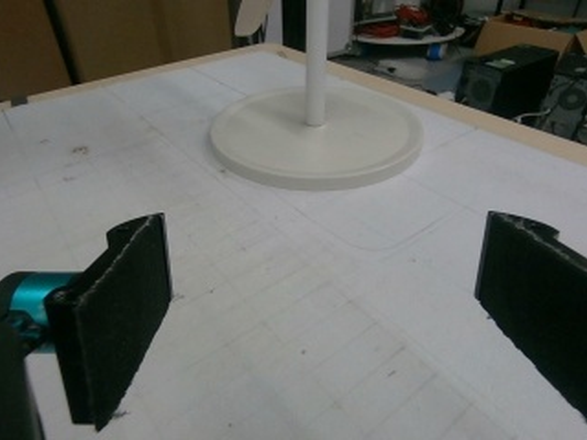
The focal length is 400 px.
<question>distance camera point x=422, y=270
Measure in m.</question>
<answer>0.250</answer>
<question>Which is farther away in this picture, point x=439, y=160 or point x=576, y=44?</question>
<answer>point x=576, y=44</answer>
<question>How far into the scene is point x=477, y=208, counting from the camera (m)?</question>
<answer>0.301</answer>
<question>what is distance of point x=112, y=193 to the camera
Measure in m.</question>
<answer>0.326</answer>
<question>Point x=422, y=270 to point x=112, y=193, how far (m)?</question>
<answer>0.248</answer>
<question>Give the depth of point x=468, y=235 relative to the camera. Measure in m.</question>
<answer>0.275</answer>
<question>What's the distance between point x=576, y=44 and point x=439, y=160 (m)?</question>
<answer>2.213</answer>
